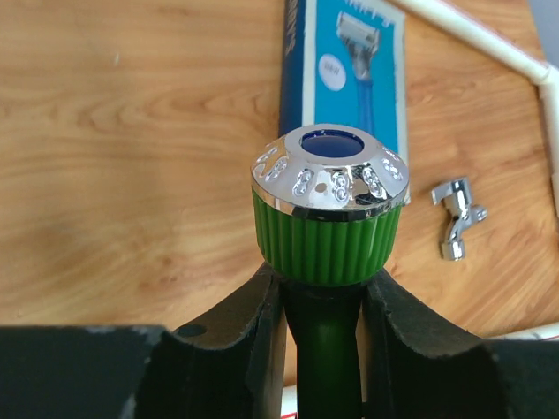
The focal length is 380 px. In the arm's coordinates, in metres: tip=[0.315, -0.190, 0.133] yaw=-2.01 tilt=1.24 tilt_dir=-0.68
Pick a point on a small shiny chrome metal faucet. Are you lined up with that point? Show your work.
Small shiny chrome metal faucet: pixel (451, 193)
Going straight down, the gripper lands at: (213, 278)
Gap right in the picture ≈ 0.225 m
Gap up in the picture ≈ 0.097 m
Picture right, in the arm's axes = (cos(yaw), sin(yaw)) = (cos(-2.01), sin(-2.01)) = (-0.425, -0.905)
Picture up, in the arm's axes = (-sin(yaw), cos(yaw)) = (0.905, -0.425)
Move = gap right × picture right + gap up × picture up = 0.225 × (-0.425, -0.905) + 0.097 × (0.905, -0.425) = (-0.008, -0.245) m
Goal = tip + move = (0.315, -0.190) + (-0.008, -0.245) = (0.307, -0.435) m
Length of the move = √((-0.008)² + (-0.245)²) = 0.245 m
Lined up (within 0.02 m)? 0.245 ≥ 0.02, so no
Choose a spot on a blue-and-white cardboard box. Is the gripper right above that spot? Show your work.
Blue-and-white cardboard box: pixel (335, 21)
Going straight down, the gripper lands at: (213, 278)
Gap right in the picture ≈ 0.070 m
Gap up in the picture ≈ 0.211 m
Picture right, in the arm's axes = (cos(yaw), sin(yaw)) = (cos(-2.01), sin(-2.01)) = (-0.425, -0.905)
Picture up, in the arm's axes = (-sin(yaw), cos(yaw)) = (0.905, -0.425)
Move = gap right × picture right + gap up × picture up = 0.070 × (-0.425, -0.905) + 0.211 × (0.905, -0.425) = (0.161, -0.153) m
Goal = tip + move = (0.315, -0.190) + (0.161, -0.153) = (0.476, -0.343) m
Length of the move = √(0.161² + (-0.153)²) = 0.222 m
Lined up (within 0.02 m)? 0.222 ≥ 0.02, so no
